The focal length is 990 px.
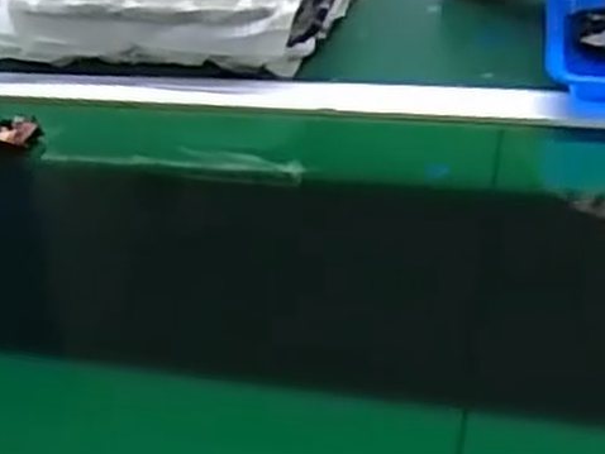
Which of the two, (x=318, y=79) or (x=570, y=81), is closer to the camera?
(x=570, y=81)

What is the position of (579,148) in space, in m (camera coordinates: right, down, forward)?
(0.197, -0.056, 0.720)

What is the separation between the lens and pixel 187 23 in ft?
2.539

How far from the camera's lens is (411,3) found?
3.055 feet

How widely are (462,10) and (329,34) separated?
15.7 cm

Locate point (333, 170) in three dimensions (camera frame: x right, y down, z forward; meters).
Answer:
(0.026, -0.048, 0.836)

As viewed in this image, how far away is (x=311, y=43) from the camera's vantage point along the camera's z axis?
80.4 centimetres

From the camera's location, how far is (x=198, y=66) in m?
0.795

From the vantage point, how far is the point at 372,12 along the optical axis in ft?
2.969

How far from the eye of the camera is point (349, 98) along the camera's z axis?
0.767 metres

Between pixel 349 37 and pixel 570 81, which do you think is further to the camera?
pixel 349 37

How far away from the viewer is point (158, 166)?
0.815 m

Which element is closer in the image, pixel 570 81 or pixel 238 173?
pixel 570 81

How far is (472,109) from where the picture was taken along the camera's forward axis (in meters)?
0.742

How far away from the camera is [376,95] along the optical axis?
76.3 cm

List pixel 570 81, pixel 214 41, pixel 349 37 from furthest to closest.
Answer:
1. pixel 349 37
2. pixel 214 41
3. pixel 570 81

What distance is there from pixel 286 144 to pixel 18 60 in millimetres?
238

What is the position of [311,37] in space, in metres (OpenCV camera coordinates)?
(0.007, -0.153, 0.800)

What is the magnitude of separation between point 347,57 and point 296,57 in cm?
5.4

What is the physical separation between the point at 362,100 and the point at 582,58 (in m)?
0.163

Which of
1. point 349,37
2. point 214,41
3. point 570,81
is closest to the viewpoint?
point 570,81

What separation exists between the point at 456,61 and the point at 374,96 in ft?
0.357

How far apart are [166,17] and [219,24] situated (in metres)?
0.044
